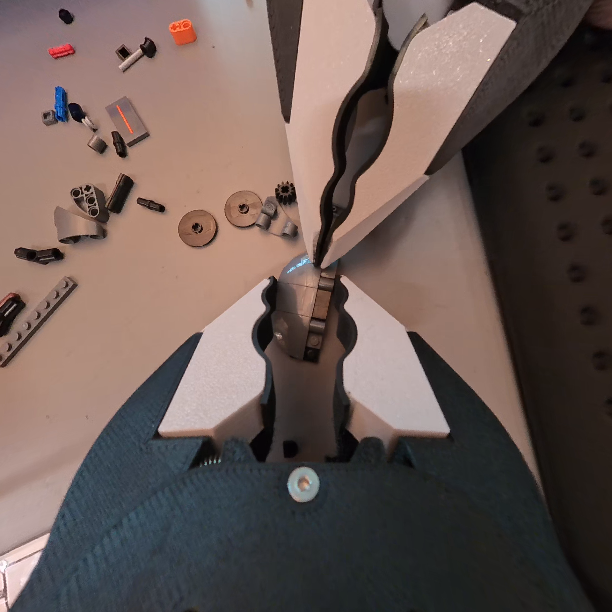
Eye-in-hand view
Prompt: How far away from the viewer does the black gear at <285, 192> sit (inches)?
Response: 6.3in

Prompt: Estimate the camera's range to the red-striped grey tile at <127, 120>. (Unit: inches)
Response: 6.7in

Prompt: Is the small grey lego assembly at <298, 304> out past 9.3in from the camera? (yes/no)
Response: no

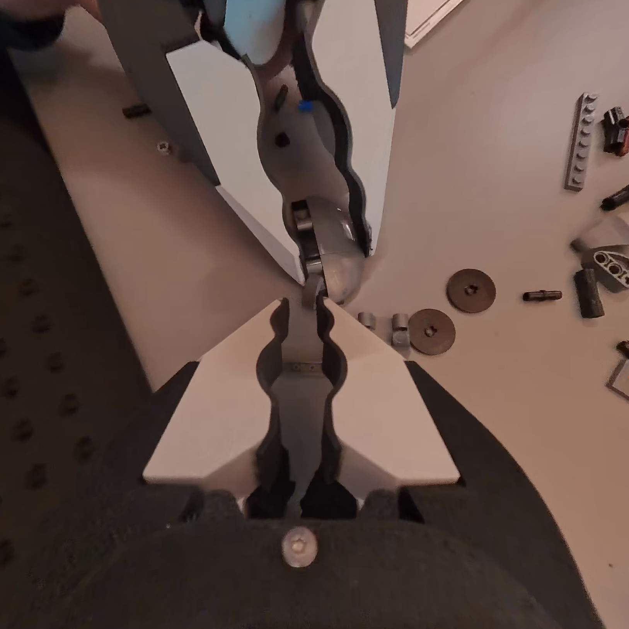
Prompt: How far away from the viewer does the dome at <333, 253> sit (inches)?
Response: 6.5in

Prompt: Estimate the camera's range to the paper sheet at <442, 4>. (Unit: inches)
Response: 8.5in

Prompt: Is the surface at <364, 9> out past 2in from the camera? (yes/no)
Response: yes

